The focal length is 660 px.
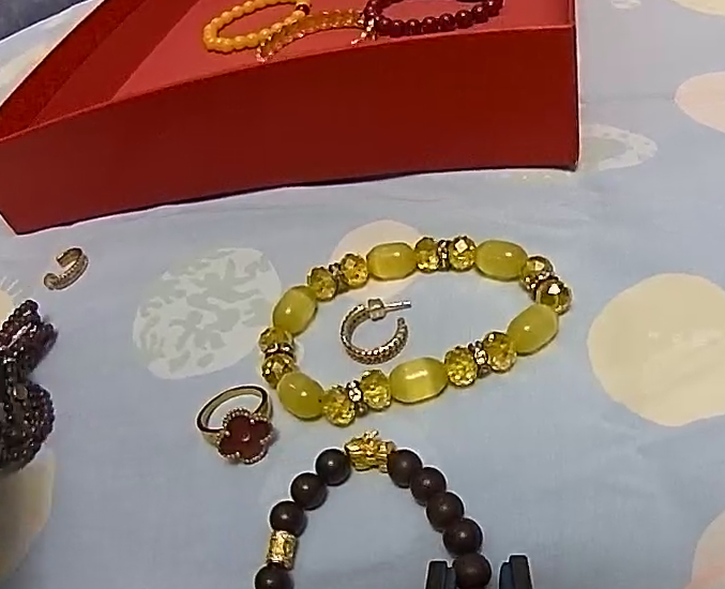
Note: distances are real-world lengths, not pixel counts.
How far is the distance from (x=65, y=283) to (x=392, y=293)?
0.428 feet

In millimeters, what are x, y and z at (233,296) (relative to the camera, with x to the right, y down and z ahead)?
(-39, 0, 202)

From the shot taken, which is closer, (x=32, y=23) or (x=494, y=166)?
(x=494, y=166)

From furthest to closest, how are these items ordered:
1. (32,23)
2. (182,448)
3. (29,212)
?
1. (32,23)
2. (29,212)
3. (182,448)

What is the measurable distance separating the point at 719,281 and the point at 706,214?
0.088ft

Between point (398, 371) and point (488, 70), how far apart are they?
0.089m

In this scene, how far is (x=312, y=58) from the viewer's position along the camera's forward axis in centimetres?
18.7

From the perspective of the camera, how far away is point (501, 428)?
0.147m

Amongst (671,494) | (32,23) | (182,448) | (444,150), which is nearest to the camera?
(671,494)

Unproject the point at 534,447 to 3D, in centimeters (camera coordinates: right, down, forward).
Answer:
(3.8, 3.4, 14.1)

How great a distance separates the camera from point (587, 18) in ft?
0.888

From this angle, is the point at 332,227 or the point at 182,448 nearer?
the point at 182,448

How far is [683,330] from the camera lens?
150 mm

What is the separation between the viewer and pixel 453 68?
7.14 inches

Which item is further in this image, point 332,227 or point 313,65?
point 332,227

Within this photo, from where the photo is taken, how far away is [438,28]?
0.284 meters

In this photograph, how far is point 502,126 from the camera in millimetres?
194

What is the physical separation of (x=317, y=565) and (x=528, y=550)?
0.046m

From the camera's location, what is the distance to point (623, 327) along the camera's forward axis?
0.156 m

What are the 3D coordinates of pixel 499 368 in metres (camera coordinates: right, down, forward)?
(0.033, 0.018, 0.156)

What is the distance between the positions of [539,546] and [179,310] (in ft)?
0.434

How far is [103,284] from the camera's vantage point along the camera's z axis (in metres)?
0.228

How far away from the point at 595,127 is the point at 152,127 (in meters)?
0.150
